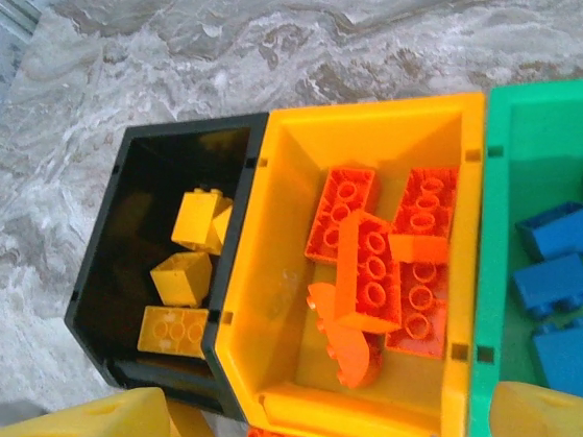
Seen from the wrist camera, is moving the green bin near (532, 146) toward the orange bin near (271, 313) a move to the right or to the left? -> Left
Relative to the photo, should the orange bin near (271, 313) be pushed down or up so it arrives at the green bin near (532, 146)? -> Up
